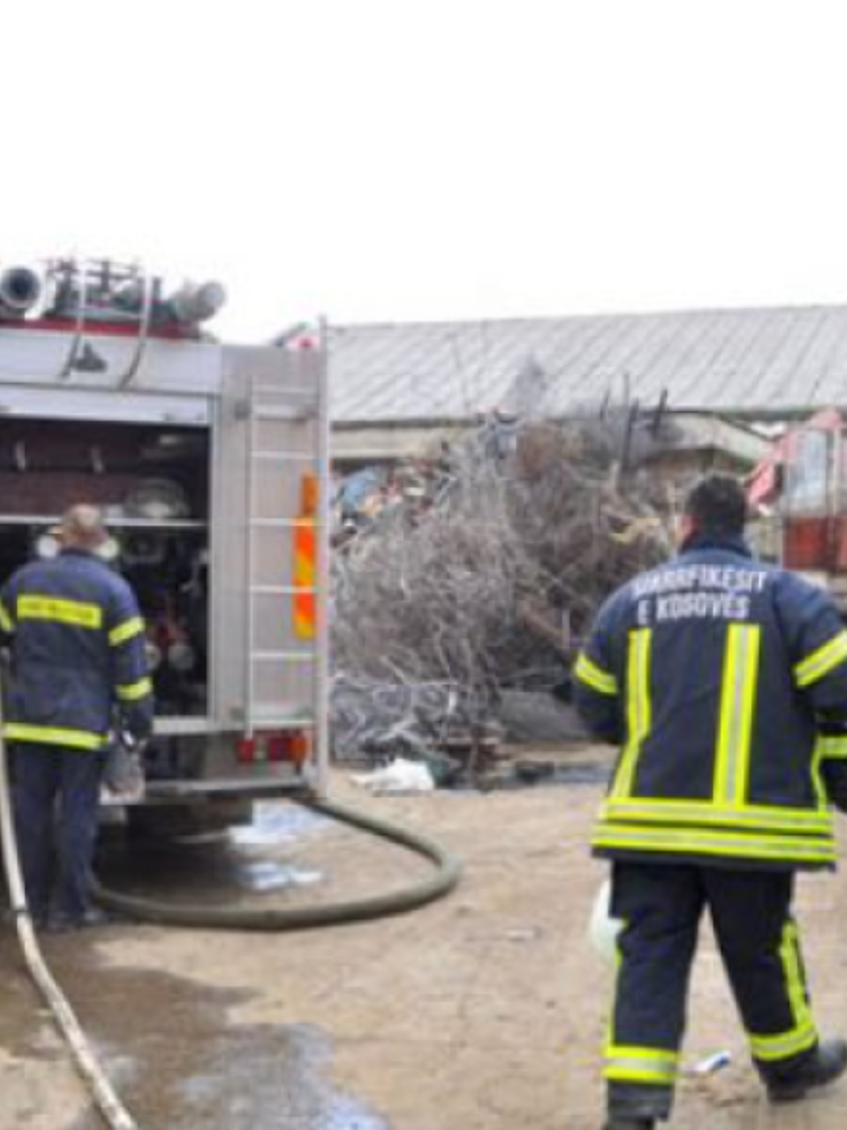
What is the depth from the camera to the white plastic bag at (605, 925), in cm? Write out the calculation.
Edge pixels: (607, 878), (606, 961)
True size across the line of sight ≈ 21.6 cm
Size in the image = √((607 − 606)² + (961 − 878)²) = 83 px
Focal length ≈ 1780 px
Distance from the camera = focal length × true size ÷ size in the image = 1780 × 21.6 ÷ 83 = 463.2 cm
